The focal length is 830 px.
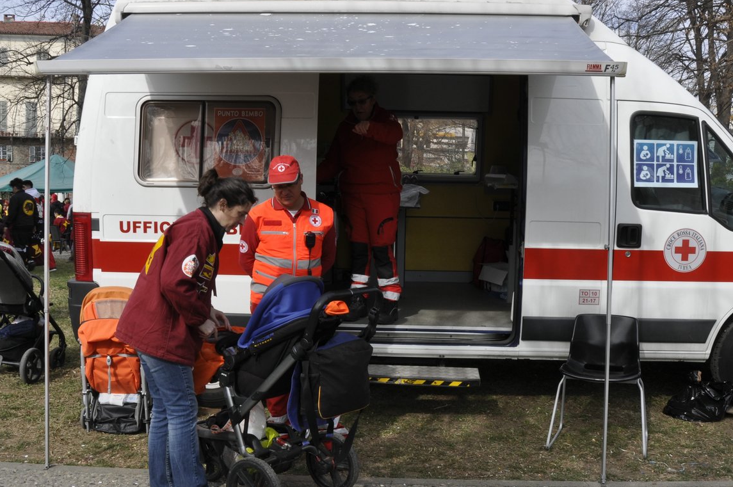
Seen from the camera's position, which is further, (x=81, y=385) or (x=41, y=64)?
(x=81, y=385)

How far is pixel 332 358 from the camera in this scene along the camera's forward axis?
409 cm

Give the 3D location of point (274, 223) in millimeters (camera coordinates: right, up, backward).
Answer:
(-579, 128, -5258)

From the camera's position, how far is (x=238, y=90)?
6129mm

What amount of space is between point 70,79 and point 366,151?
20714mm

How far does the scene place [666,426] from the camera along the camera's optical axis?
600 centimetres

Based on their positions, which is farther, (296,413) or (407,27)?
(407,27)

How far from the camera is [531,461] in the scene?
5284mm

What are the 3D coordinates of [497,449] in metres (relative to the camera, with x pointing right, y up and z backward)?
(0.88, -1.38, -5.49)

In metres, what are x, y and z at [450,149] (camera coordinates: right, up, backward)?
(0.87, 0.97, -8.56)

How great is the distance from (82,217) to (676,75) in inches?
640

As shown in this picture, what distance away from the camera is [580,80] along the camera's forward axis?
239 inches

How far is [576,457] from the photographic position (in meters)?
5.34

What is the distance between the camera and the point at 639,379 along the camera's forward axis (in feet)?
17.8

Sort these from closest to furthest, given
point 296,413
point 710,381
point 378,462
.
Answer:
point 296,413
point 378,462
point 710,381

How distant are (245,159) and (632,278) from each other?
2.98 metres

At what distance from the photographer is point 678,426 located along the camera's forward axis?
600 cm

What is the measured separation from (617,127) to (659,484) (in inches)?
98.8

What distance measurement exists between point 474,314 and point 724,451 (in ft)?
7.49

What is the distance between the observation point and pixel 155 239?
240 inches

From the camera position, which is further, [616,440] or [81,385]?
[81,385]

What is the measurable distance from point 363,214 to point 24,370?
321cm

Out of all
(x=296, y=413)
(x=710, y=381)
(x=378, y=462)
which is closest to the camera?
(x=296, y=413)
